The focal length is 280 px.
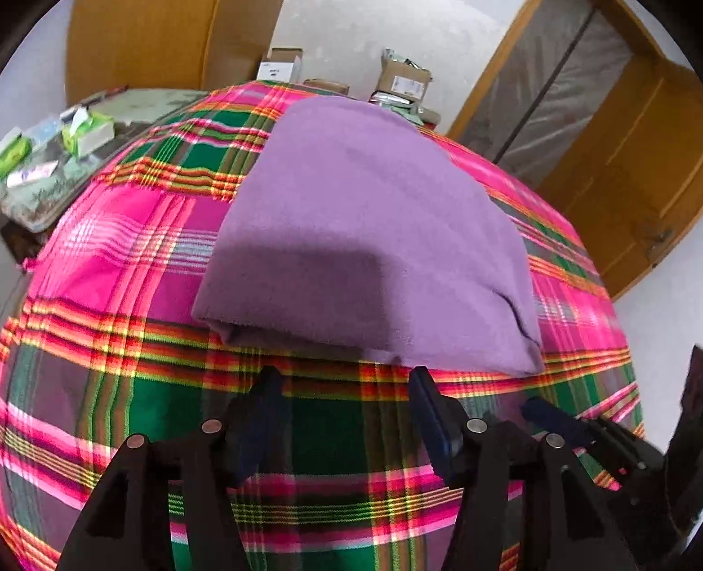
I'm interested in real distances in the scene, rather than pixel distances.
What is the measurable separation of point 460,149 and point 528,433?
0.467m

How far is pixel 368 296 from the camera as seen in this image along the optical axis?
0.383 feet

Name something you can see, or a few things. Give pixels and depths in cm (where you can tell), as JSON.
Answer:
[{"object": "plaid cover", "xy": [125, 269], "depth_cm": 11.9}, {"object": "side table", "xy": [48, 193]}, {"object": "purple cloth", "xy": [372, 243], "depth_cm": 12.3}]

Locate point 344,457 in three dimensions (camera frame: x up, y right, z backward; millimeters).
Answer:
(-79, -3, -110)

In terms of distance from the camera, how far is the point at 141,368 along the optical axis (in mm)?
99

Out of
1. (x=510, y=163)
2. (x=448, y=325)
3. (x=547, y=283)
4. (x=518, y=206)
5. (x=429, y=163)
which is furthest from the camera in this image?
(x=510, y=163)

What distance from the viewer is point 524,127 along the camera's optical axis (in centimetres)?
125.6

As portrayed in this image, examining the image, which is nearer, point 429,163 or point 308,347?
point 308,347

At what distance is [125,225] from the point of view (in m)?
0.131

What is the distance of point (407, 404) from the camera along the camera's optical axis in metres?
0.136

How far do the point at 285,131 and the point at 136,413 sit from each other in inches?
6.61

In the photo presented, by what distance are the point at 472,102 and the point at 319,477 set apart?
1.469 m

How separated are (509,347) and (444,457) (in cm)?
11.0

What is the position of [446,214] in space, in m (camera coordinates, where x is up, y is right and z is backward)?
(0.045, 0.060, -0.164)

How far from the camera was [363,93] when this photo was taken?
107.5cm

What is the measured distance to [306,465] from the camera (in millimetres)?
103

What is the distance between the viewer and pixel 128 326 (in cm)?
10.5

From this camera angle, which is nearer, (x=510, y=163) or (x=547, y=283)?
(x=547, y=283)
